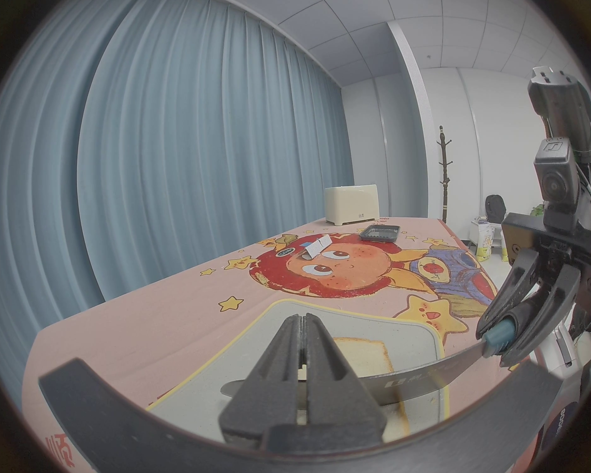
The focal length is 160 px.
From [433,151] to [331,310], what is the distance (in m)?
1.98

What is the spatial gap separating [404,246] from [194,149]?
96.6 cm

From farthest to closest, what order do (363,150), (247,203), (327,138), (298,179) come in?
(363,150), (327,138), (298,179), (247,203)

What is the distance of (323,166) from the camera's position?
1621 millimetres

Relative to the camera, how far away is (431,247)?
318 mm

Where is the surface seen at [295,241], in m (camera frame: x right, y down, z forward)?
(0.001, 0.015, 0.487)

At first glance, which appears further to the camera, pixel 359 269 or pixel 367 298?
pixel 359 269

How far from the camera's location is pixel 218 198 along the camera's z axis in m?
0.83

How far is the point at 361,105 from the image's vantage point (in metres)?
1.82

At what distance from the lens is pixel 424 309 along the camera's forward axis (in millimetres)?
155

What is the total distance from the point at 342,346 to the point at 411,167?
7.660 ft

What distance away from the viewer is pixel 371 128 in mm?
1857

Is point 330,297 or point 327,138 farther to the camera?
point 327,138

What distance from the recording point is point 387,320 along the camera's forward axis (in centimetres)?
15.2

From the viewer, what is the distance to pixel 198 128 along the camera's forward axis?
2.230 feet

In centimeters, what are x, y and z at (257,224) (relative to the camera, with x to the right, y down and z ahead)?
(-25.1, -8.0, 105.8)

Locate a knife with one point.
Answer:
(423, 377)

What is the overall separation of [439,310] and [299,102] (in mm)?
1757
